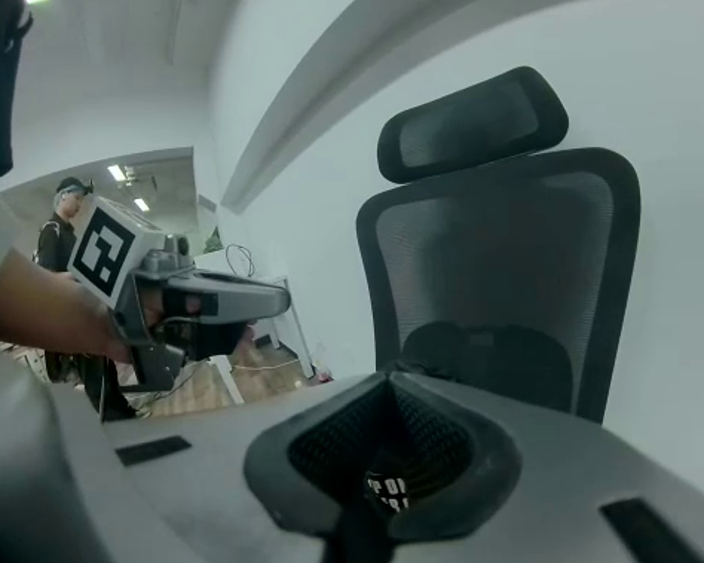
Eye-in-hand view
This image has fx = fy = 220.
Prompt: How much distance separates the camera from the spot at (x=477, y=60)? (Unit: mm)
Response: 275 mm

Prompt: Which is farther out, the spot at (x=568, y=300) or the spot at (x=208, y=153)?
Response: the spot at (x=208, y=153)

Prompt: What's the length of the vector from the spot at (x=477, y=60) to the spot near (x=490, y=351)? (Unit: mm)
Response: 571 mm

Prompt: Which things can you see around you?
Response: Mesh office chair, hand-held gripper, marker cube, person in a cap, ceiling lights

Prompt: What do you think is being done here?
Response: Handling something with hand-held grippers

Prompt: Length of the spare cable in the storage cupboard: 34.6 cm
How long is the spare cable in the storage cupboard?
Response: 34.6 cm

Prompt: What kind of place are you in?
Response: You are in a white-walled indoor room that looks like an office or workspace.

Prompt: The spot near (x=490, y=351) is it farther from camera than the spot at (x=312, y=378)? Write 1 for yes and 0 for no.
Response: 0

